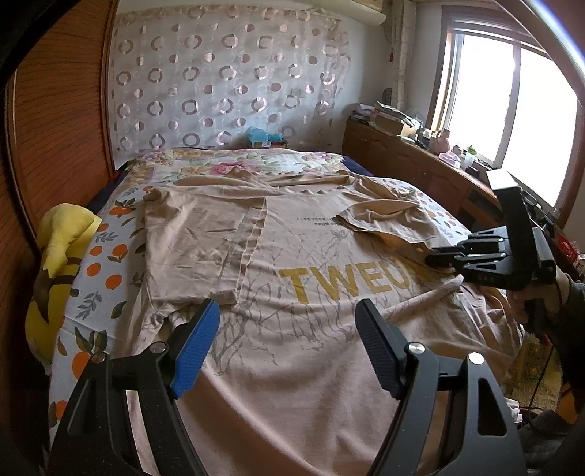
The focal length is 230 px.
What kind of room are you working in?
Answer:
It looks like a bedroom, with a bed in front of you and a wooden cabinet beside a window.
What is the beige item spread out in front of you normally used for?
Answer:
Wearing on the upper body
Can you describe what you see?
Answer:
A beige shirt with yellowish lettering is spread out on a bed with a patterned sheet, with black gripper fingers in the foreground, another black gripper held at the right, and a wooden cabinet by a bright window.
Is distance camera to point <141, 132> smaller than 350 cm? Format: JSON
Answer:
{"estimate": true}
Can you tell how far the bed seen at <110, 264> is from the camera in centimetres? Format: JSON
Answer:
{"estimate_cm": 19.6}
